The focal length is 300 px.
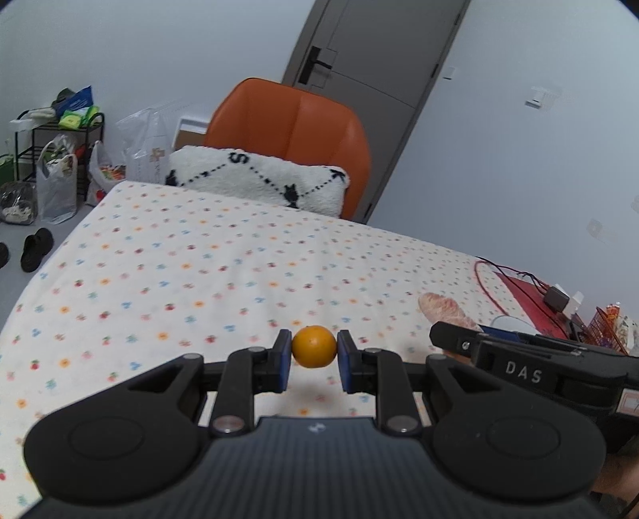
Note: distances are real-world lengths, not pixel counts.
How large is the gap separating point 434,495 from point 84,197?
196.9cm

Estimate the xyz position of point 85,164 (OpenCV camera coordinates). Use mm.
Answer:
(-1298, -575, 1224)

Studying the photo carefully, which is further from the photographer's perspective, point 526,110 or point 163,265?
point 526,110

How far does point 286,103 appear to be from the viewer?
0.745m

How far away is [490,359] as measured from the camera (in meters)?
0.130

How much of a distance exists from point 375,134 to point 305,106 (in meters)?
1.104

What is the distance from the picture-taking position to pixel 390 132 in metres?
1.741

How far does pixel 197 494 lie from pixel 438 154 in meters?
1.750

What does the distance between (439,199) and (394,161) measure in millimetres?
553

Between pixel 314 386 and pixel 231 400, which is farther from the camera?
pixel 314 386

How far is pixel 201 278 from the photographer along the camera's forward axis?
26.0cm

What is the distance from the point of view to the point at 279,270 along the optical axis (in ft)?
1.035

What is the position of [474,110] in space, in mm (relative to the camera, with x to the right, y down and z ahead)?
(823, -809, 1221)

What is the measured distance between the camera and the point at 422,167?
1.606 meters

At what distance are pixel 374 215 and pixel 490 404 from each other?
6.798 feet

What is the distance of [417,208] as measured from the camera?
1620 millimetres

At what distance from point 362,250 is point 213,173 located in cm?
39.5

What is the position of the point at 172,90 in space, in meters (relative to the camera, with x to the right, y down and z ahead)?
(-0.810, -0.995, 1.316)

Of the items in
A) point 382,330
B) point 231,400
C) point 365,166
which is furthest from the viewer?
point 365,166

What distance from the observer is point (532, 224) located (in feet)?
2.985

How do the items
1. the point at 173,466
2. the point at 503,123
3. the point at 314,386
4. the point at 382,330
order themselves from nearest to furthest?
the point at 173,466, the point at 314,386, the point at 382,330, the point at 503,123

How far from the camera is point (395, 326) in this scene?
305 mm
